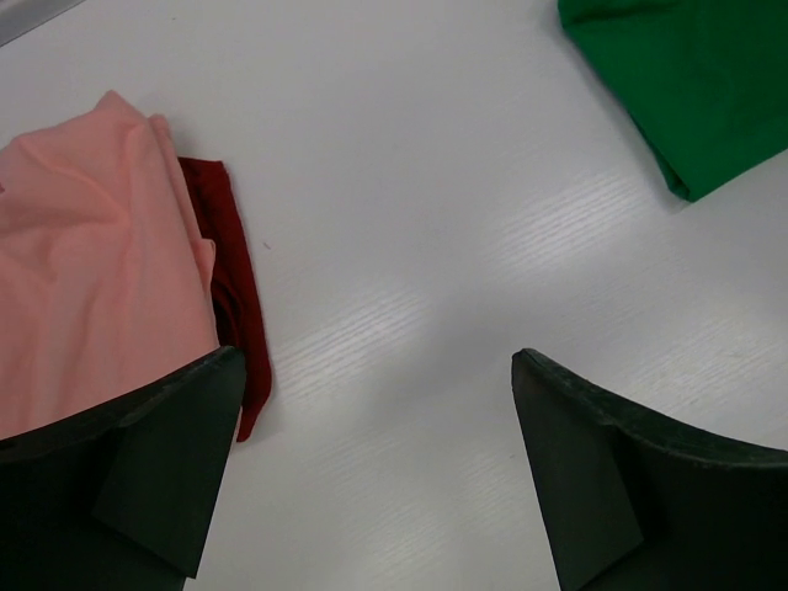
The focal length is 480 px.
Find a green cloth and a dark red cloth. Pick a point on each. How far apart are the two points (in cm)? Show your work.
Green cloth: pixel (696, 68), depth ~ 32.9 cm
Dark red cloth: pixel (234, 289), depth ~ 33.5 cm
Offset in the image plane ~ 35.5 cm
Depth offset = 33.5 - 32.9 = 0.6 cm
Straight-line distance = sqrt(offset in the image plane**2 + depth offset**2) = sqrt(35.5**2 + 0.6**2) = 35.5 cm
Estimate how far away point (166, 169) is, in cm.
31.0
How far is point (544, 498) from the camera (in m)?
0.122
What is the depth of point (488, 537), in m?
0.325
